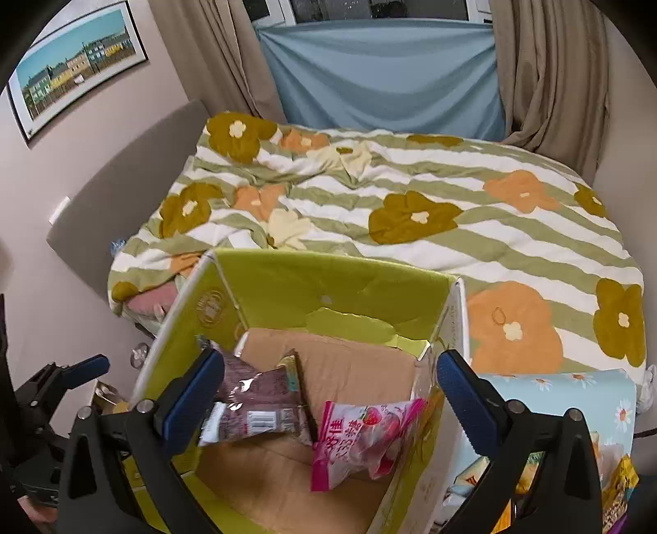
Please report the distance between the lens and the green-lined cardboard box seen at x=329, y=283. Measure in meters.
0.24 meters
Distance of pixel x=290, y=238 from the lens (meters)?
0.68 meters
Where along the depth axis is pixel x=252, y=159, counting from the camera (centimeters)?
86 centimeters
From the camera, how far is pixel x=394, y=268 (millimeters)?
204 millimeters
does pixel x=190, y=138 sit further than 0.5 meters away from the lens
yes
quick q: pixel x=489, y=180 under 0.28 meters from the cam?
no
